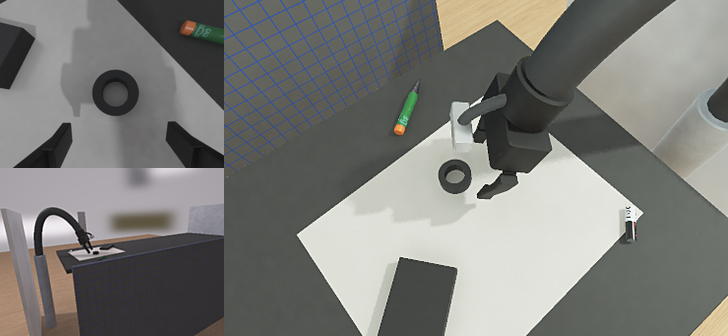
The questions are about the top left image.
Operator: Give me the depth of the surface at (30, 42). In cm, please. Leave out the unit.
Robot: 15.0
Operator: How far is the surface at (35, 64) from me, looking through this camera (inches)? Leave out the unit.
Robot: 5.7
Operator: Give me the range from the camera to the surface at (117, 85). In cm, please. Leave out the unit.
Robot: 13.5
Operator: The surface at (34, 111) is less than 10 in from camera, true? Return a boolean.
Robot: true
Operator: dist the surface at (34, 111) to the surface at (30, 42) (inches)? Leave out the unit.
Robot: 3.9
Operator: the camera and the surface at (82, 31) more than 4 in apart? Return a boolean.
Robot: true
